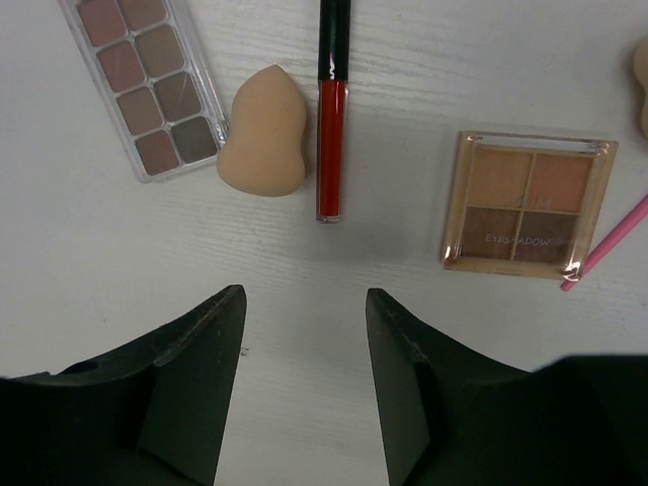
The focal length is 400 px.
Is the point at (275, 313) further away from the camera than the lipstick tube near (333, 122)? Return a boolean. true
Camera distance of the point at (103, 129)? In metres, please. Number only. 0.196
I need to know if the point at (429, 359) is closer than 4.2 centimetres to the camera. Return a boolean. false
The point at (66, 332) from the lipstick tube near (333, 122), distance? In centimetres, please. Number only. 20.0
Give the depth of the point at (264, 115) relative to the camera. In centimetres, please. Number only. 16.2
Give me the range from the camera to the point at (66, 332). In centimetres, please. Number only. 23.6
